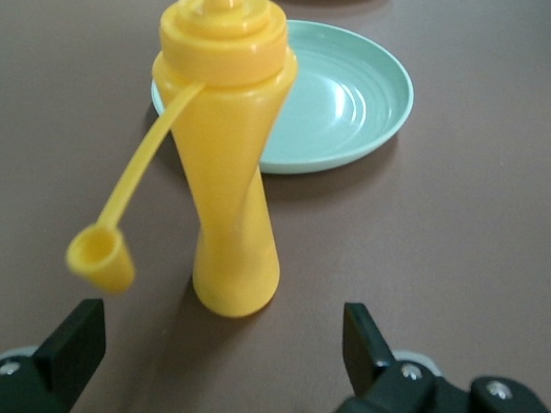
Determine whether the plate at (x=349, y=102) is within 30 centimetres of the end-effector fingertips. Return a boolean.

true

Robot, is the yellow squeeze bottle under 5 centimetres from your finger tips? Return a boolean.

false

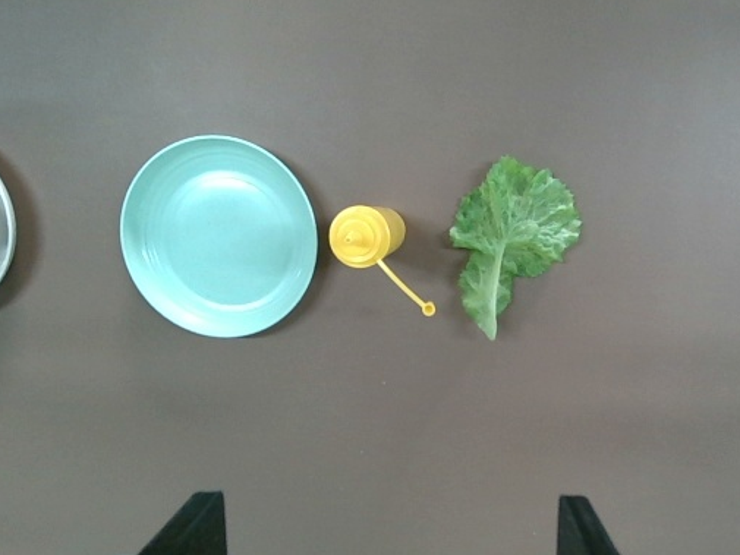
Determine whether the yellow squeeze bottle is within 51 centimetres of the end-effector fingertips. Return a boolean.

true

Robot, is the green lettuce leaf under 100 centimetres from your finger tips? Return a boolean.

true

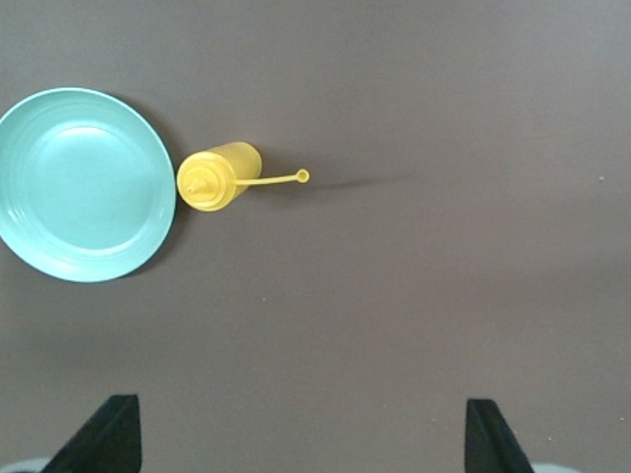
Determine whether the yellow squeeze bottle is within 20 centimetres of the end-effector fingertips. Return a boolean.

false

